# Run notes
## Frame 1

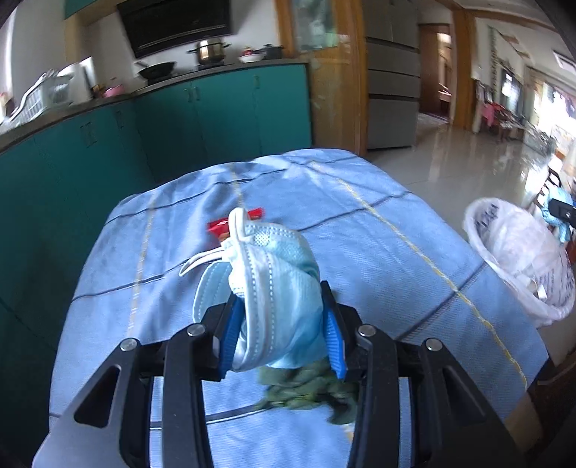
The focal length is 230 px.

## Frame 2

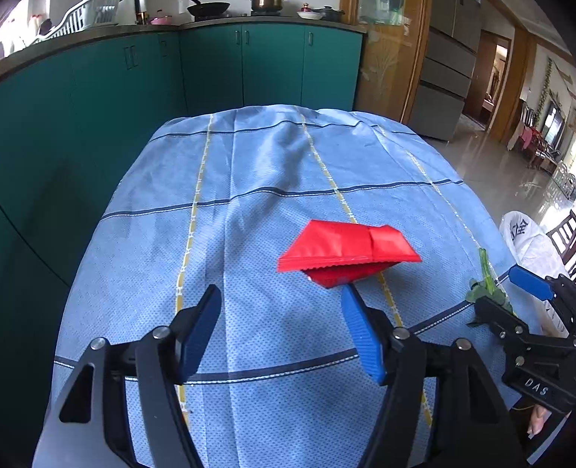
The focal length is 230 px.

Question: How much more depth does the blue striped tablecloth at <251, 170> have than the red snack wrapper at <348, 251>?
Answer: About 15.3 centimetres.

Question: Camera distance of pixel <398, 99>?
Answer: About 102.0 centimetres.

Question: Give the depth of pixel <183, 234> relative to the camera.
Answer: About 19.1 centimetres.

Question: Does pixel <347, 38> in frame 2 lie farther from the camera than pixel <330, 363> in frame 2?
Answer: Yep.

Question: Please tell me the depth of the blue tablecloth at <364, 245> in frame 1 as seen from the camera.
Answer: About 24.0 centimetres.

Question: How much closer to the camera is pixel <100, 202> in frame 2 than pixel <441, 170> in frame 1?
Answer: 98.8 centimetres.

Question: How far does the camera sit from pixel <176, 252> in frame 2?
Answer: About 17.7 centimetres.

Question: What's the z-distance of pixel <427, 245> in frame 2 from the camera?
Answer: About 19.7 centimetres.

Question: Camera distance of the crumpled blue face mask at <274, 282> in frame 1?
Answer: About 10.1 centimetres.

